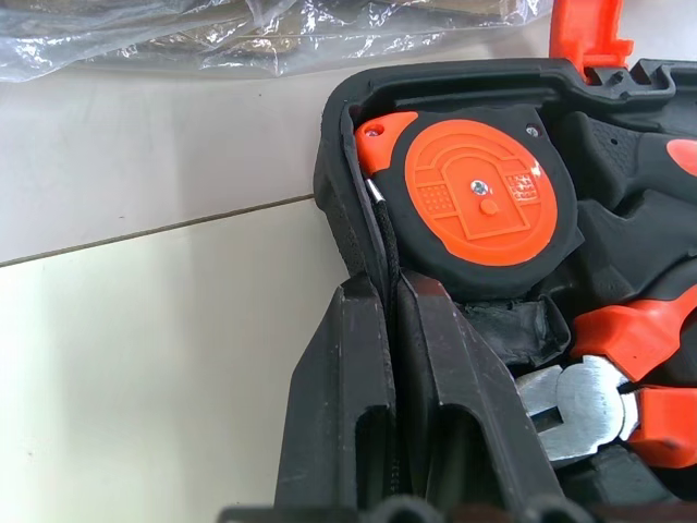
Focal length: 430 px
Let me know the depth of point <51, 221>. Reply in plain English. Answer: Maybe 4.6 inches.
Let me know the depth of the orange tape measure at pixel <480, 202>. Reply in plain English. Answer: Maybe 4.1 inches.
Let me know the depth of point <251, 133>. Reply in plain English. Answer: Maybe 5.5 inches.
Let me know the depth of point <195, 429>. Reply in plain English. Answer: Maybe 4.1 inches.
